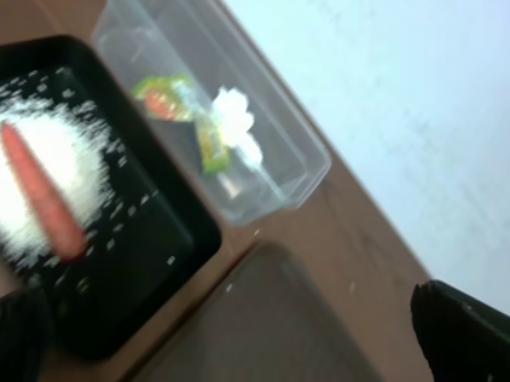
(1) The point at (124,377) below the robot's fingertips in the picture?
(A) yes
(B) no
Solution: (A) yes
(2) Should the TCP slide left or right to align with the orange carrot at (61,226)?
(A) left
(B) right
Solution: (A) left
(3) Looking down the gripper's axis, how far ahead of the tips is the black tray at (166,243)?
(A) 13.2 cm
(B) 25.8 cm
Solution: (B) 25.8 cm
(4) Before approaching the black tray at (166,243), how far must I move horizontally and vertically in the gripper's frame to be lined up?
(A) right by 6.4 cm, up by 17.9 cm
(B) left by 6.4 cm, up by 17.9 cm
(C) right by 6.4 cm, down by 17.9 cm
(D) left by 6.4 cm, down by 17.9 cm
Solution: (D) left by 6.4 cm, down by 17.9 cm
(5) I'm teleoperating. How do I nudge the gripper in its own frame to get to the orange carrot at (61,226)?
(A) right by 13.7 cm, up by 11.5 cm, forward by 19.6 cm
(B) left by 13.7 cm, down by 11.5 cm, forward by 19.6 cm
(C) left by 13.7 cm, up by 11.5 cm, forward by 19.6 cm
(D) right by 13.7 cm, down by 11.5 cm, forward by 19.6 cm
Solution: (B) left by 13.7 cm, down by 11.5 cm, forward by 19.6 cm
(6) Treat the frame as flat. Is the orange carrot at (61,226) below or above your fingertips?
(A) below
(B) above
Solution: (B) above
